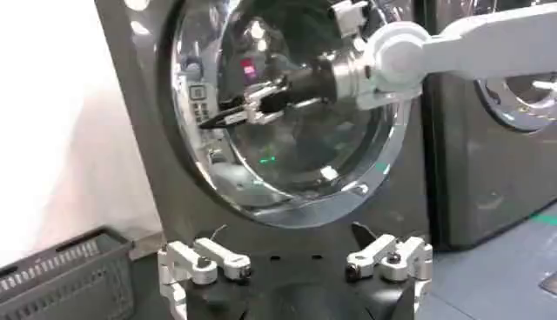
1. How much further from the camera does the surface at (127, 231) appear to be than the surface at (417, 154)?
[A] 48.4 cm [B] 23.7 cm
A
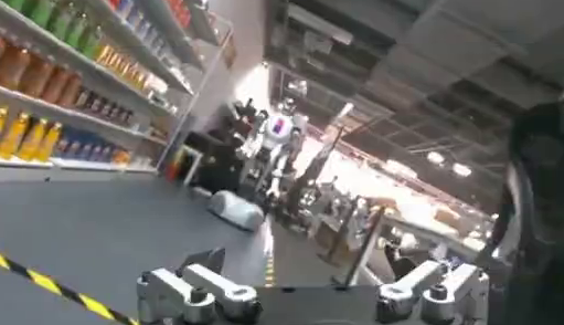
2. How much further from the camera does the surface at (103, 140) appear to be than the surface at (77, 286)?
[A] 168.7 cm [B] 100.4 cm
A
